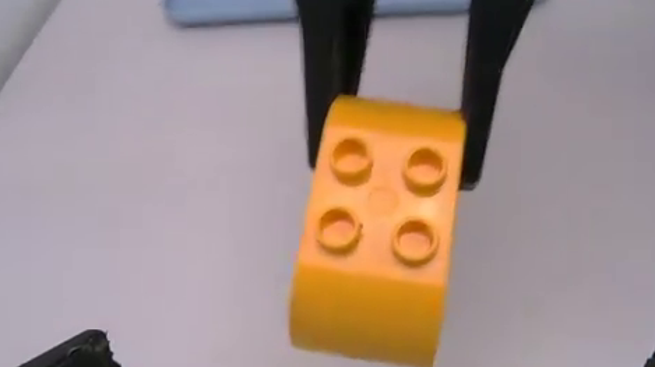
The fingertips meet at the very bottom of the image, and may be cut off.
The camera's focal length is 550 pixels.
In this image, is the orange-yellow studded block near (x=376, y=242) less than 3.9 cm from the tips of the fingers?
Yep.
